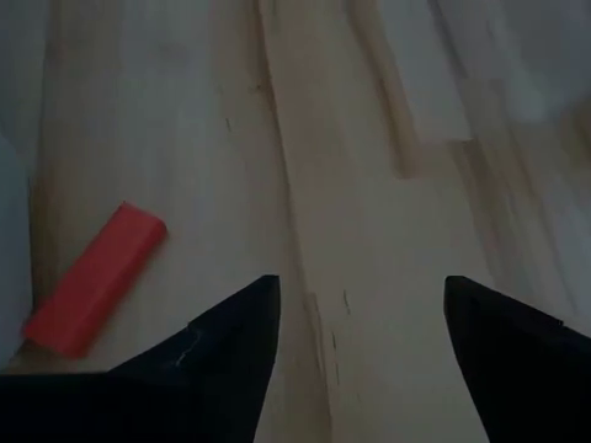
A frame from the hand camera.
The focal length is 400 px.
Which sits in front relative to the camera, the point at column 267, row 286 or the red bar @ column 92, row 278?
Comparing the point at column 267, row 286 and the red bar @ column 92, row 278, the smaller distance from the camera belongs to the point at column 267, row 286.
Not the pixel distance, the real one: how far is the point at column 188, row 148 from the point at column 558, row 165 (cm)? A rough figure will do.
The vector from the point at column 188, row 148 to the point at column 558, row 165 has a length of 25cm.
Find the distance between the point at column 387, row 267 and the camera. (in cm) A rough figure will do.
The point at column 387, row 267 is at a depth of 23cm.
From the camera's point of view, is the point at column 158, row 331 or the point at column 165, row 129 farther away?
Of the pair the point at column 165, row 129 and the point at column 158, row 331, the one farther out is the point at column 165, row 129.
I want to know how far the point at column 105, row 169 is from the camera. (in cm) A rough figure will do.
From the lens, the point at column 105, row 169 is about 24cm away.
